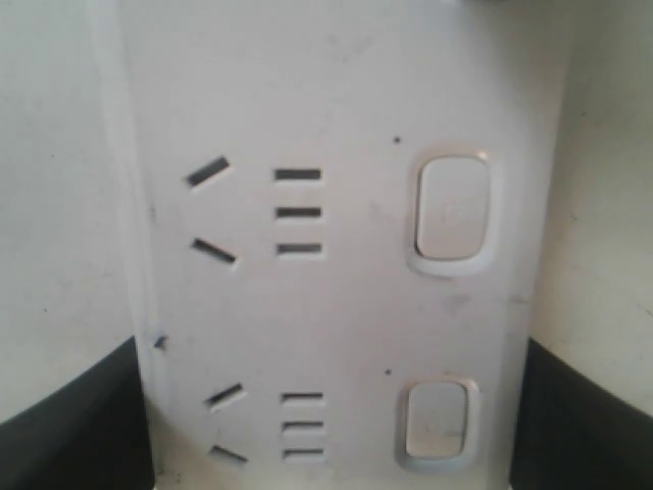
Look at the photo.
switches visible? True or false?

true

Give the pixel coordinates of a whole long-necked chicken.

not found

Where in the image can you see a power strip?

(348, 296)

Distance of point (334, 244) relative to point (440, 436)? In cm, please.

3.5 cm

I want to know how far point (408, 326) is from the camera. In cm, please.

6.8 cm

